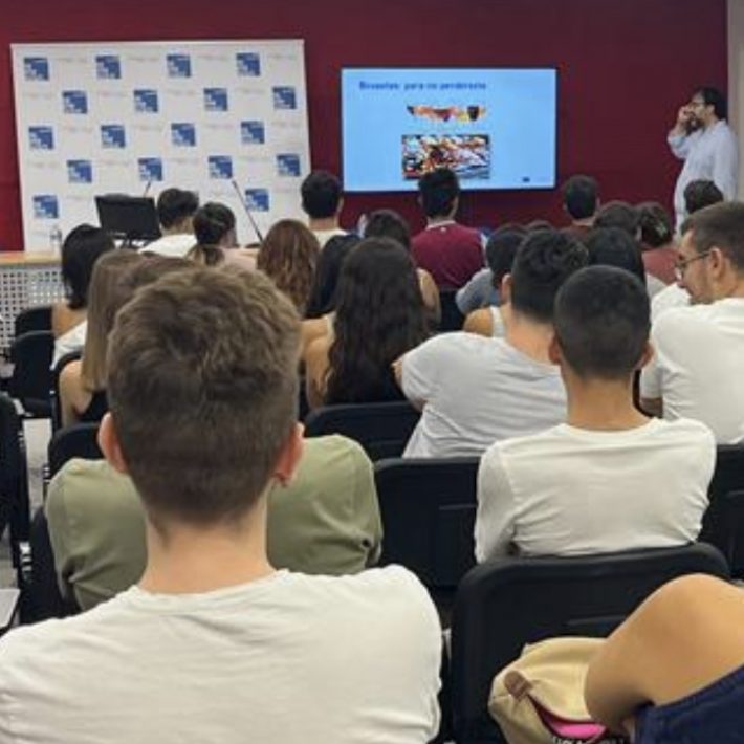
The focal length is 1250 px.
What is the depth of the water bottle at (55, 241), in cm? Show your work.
Edges: (56, 223), (56, 254)
Physical size ≈ 22.2 cm
Apparent size = 254 − 223 = 31 px
Distance from the camera = focal length × physical size / apparent size = 1250 × 22.2 / 31 = 895.2 cm
